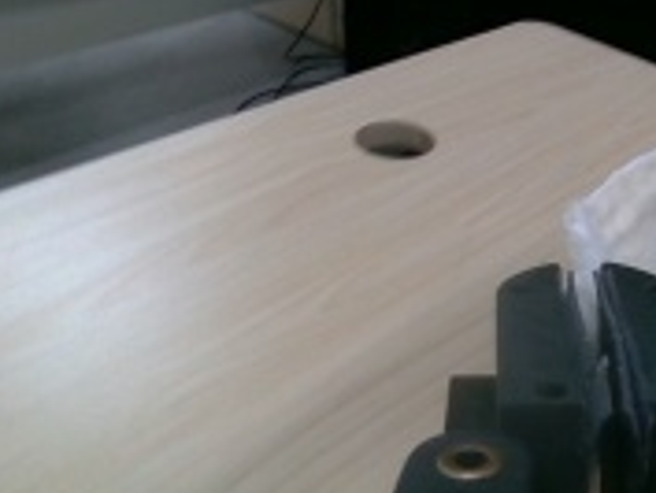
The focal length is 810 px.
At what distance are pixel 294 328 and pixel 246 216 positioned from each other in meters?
0.091

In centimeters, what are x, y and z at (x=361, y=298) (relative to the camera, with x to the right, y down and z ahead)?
(1.7, 2.4, 38.0)

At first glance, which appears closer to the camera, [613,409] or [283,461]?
[613,409]

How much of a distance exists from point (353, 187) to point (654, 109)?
243mm

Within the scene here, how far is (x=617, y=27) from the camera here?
1.164 m

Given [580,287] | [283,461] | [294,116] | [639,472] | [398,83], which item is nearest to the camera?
[639,472]

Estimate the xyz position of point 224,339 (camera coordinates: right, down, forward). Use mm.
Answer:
(-42, 40, 359)

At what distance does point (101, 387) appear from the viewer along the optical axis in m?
0.338

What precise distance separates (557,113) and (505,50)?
0.343 ft

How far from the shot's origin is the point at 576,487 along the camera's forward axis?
0.073m

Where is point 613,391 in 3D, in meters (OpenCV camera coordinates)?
(0.031, 0.016, 0.084)

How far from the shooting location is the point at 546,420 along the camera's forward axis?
0.073m

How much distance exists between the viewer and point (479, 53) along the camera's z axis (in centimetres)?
61.5

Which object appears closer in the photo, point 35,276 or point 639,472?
point 639,472

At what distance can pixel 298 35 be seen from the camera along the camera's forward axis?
2.285 metres

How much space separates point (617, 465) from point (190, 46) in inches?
89.83

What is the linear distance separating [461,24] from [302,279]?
112.4cm

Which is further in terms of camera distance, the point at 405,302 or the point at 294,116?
the point at 294,116

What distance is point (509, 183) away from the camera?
46.4cm

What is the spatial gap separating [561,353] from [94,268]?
34.3 cm

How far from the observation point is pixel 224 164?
47.5 centimetres

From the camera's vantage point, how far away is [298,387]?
335mm

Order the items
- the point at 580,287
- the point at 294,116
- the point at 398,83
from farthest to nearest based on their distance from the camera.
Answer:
the point at 398,83 > the point at 294,116 > the point at 580,287
